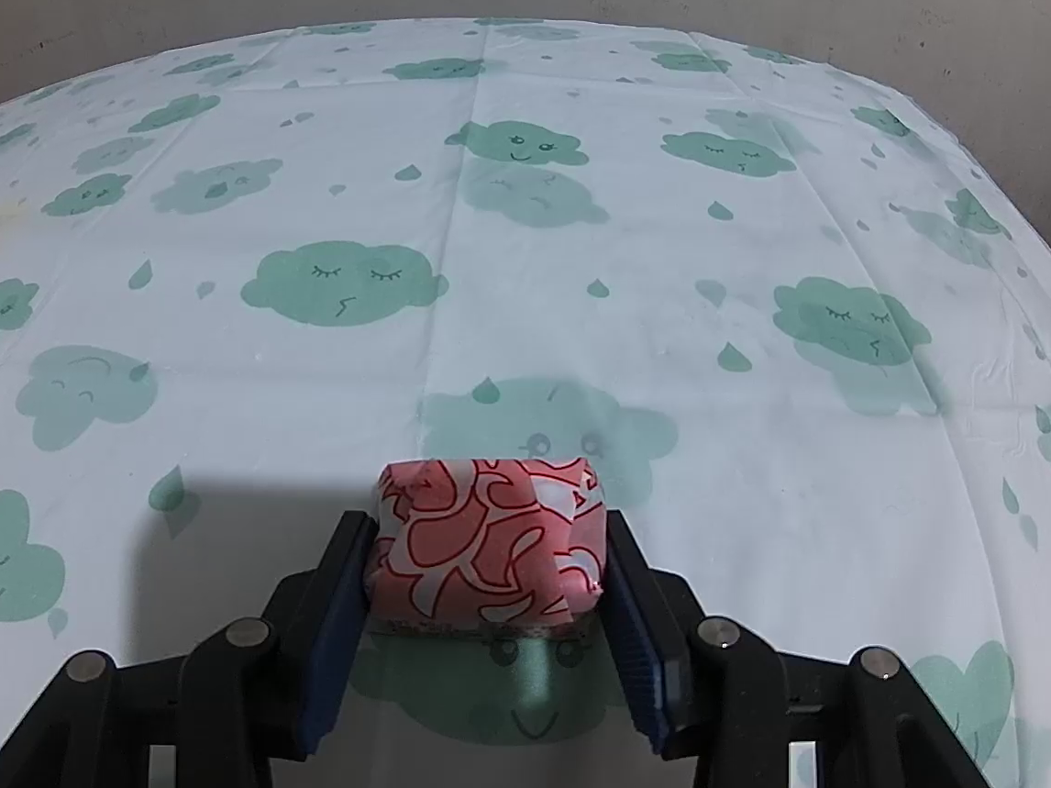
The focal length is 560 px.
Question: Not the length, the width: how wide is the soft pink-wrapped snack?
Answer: 4.3 cm

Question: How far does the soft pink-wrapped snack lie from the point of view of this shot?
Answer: 9.9 cm

